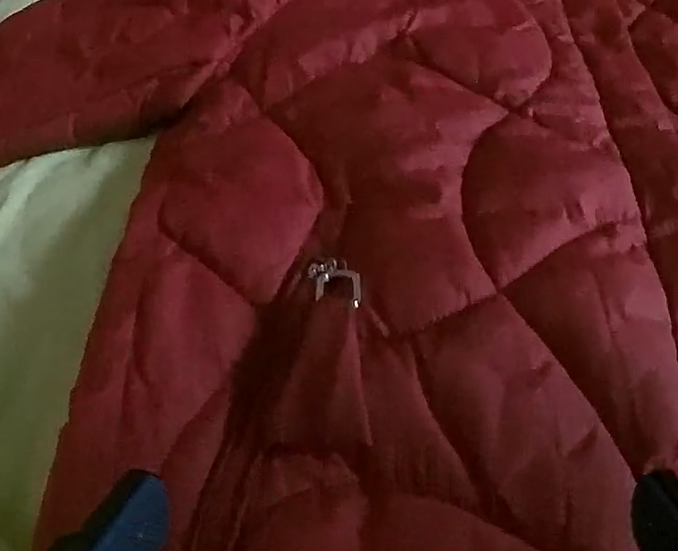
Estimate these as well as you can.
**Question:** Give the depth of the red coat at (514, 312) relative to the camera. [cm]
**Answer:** 20.2

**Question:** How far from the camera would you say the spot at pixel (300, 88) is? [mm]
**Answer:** 275

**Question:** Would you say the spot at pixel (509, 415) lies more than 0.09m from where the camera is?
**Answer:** Yes

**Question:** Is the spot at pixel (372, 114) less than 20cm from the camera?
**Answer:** No

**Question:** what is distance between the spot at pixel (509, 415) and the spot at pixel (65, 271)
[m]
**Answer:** 0.225

